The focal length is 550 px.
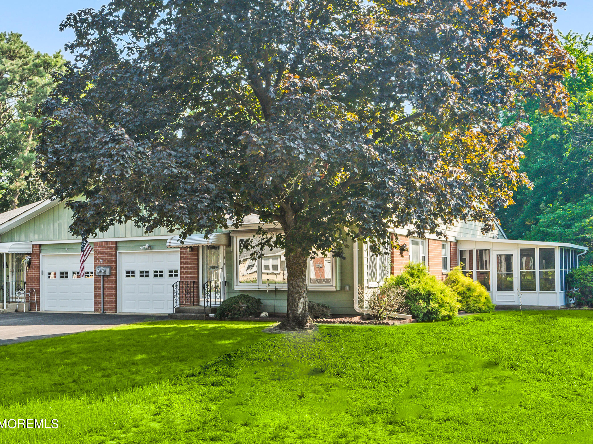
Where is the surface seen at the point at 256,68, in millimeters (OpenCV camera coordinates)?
(-851, -3251, 11623)

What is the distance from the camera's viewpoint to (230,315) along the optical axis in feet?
52.6

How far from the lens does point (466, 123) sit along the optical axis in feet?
35.8

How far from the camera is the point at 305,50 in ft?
34.4

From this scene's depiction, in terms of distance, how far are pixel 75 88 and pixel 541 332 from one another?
11.6m

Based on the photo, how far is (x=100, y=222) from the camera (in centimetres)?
1068

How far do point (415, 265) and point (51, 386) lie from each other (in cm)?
1148

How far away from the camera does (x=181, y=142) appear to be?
10.6 metres

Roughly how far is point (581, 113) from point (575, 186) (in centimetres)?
409

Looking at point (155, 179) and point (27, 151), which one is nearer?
point (155, 179)

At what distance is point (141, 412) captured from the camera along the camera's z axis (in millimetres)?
6291

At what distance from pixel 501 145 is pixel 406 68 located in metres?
3.62

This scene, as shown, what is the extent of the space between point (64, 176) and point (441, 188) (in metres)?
7.15

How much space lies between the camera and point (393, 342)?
10.8 metres

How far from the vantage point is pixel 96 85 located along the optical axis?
11513mm

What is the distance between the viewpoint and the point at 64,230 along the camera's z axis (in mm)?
20848

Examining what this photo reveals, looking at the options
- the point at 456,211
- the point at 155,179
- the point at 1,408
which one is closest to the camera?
the point at 1,408

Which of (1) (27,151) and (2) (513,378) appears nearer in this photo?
(2) (513,378)

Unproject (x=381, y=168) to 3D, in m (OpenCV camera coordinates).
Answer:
(1.55, -0.98, 10.05)

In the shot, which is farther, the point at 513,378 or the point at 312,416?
the point at 513,378

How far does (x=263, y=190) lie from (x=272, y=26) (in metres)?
3.07

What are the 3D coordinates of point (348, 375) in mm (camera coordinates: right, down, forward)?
(744, 2204, 7885)

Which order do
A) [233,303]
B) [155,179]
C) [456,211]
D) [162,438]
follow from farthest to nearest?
[233,303]
[456,211]
[155,179]
[162,438]
